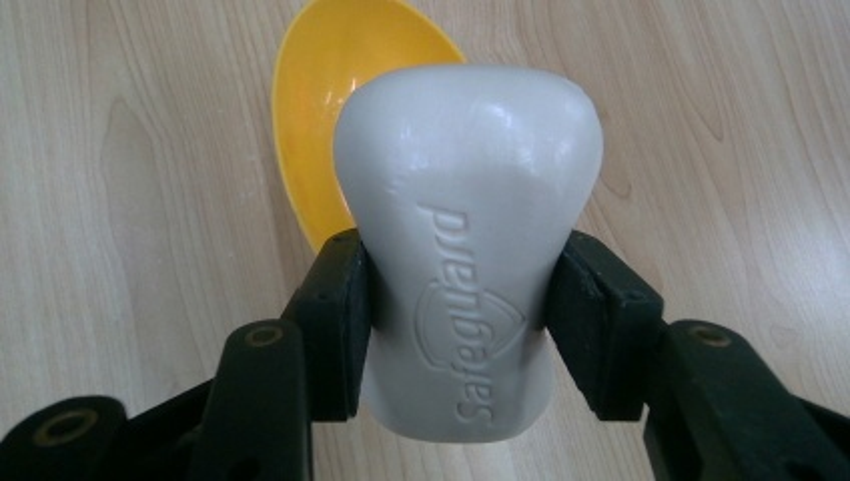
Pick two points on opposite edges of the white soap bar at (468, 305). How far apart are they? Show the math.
Physical size ≈ 7.9 cm
Edges: (468, 65), (468, 441)
Size in the image = 441 - 65 = 376 px
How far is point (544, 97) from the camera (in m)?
0.079
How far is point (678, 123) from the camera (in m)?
0.228
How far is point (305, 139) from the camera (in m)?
0.158
